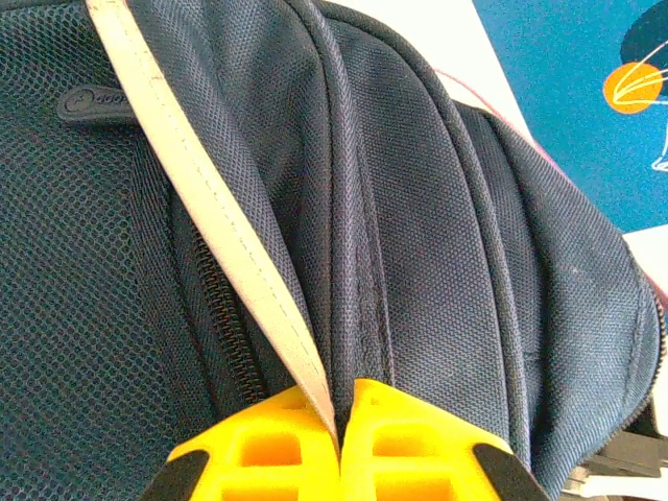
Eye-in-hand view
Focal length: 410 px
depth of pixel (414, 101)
Approximately 0.115 metres.
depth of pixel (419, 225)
Approximately 0.106 metres.
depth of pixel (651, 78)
Approximately 0.502 metres.
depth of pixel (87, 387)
Approximately 0.100 metres.
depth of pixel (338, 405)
Approximately 0.077 metres.
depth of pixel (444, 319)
Approximately 0.099 metres.
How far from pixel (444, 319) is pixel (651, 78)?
Close to 0.591 metres.
